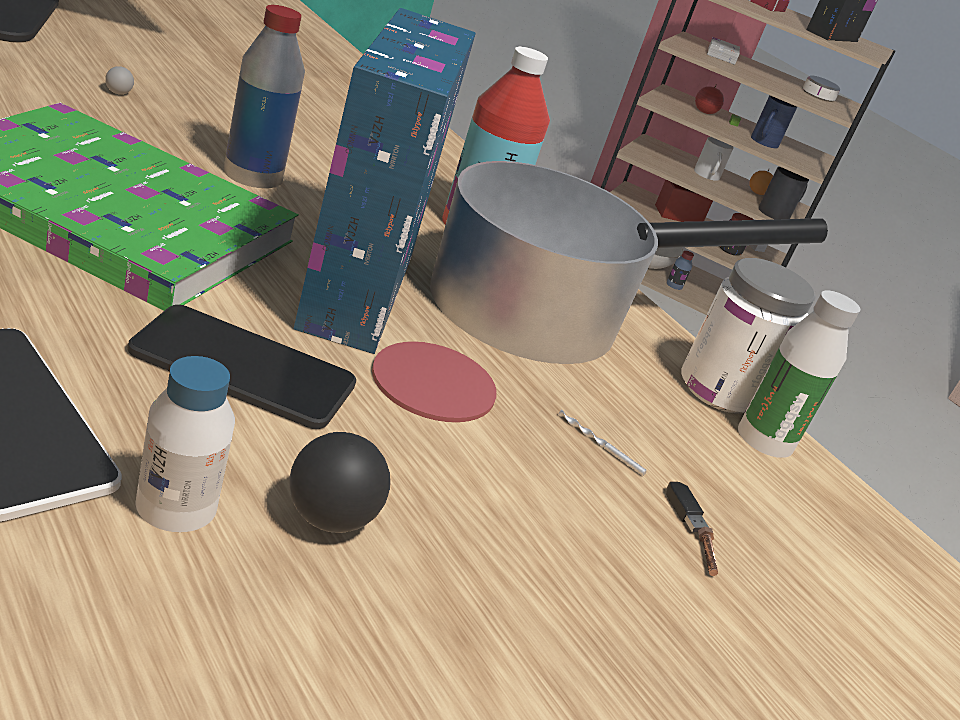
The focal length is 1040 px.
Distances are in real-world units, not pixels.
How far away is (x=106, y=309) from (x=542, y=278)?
311 millimetres

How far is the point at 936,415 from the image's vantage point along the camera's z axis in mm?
2650

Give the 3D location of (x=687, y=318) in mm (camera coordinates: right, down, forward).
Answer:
(540, -108, 2701)

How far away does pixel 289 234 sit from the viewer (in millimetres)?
859

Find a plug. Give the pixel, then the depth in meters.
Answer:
(686,505), 0.698 meters

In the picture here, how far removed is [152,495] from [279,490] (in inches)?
3.26

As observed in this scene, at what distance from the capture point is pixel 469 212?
794 mm

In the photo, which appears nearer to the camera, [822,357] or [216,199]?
[822,357]

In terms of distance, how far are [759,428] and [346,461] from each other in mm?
370

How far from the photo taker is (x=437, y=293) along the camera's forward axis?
0.847 metres

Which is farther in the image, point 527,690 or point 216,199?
point 216,199

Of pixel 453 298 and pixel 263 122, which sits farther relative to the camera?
pixel 263 122

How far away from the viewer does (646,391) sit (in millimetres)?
829

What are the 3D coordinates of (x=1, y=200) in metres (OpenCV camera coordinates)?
(-0.343, -0.114, 0.744)

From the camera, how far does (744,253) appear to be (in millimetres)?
2761

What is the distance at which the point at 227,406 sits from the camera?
0.542 metres

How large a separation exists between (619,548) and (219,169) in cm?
52.0

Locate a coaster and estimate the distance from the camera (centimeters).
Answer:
(434,381), 74.6 centimeters

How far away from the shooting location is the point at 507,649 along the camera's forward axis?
55.8cm
